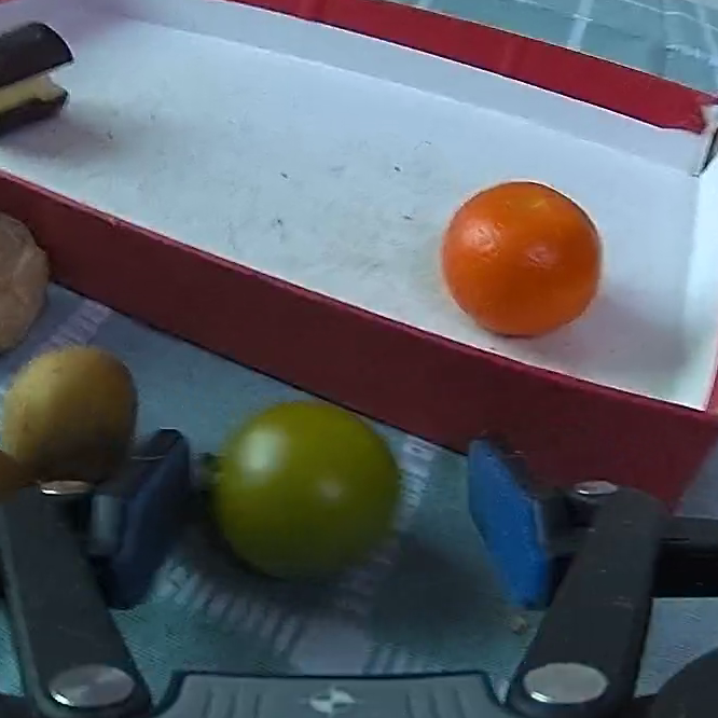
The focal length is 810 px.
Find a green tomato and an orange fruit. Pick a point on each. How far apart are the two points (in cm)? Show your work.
Green tomato: pixel (305, 483), depth ~ 12.1 cm
Orange fruit: pixel (521, 254), depth ~ 19.9 cm
Difference in the image plane ~ 6.3 cm
Depth difference = 19.9 - 12.1 = 7.8 cm
Total distance = sqrt(difference in the image plane**2 + depth difference**2) = sqrt(6.3**2 + 7.8**2) = 10.0 cm
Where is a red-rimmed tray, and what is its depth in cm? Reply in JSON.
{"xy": [258, 163], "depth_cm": 27.3}
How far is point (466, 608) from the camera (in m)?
0.145
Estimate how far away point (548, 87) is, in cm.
31.3
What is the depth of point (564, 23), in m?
0.449
